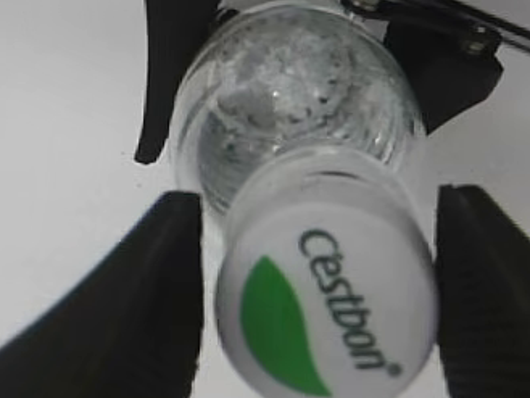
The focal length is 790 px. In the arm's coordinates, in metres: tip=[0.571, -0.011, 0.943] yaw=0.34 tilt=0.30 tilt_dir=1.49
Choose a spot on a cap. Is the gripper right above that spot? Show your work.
Cap: pixel (324, 319)
Going straight down, the gripper lands at: (323, 248)
Offset right in the image ≈ -0.003 m
Offset up in the image ≈ -0.004 m
Image right, in the arm's axes = (cos(yaw), sin(yaw)) = (cos(0.34), sin(0.34)) = (0.943, 0.333)
Image up, in the arm's axes = (-sin(yaw), cos(yaw)) = (-0.333, 0.943)
Move = offset right * image right + offset up * image up = -0.003 * (0.943, 0.333) + (-0.004) * (-0.333, 0.943) = (-0.001, -0.005) m
Target = tip + move = (0.571, -0.011) + (-0.001, -0.005) = (0.570, -0.016) m
Distance to move = sqrt((-0.001)^2 + (-0.005)^2) = 0.005 m
Lined up (within 0.02 m)? 0.005 < 0.02, so yes
